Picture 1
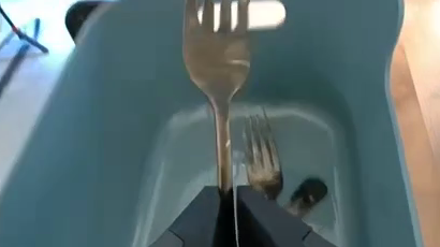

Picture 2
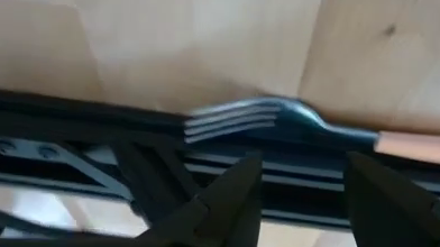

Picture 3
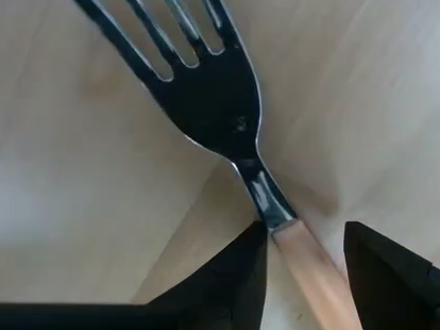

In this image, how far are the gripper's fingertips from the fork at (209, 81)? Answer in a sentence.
Measured at the fingertips, my distance to the fork at (209, 81) is 5.6 centimetres.

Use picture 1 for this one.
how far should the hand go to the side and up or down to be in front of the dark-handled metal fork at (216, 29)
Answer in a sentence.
To point right at the dark-handled metal fork at (216, 29), I need to shift 0.3 centimetres to the left and 5.0 centimetres up.

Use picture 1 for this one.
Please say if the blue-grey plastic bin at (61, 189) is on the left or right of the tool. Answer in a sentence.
Aligning the TCP with the blue-grey plastic bin at (61, 189) requires a shift to the left.

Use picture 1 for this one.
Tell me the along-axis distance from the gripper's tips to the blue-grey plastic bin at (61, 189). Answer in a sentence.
Projected onto the approach axis, the distance from the fingertips to the blue-grey plastic bin at (61, 189) comes to 6.5 centimetres.

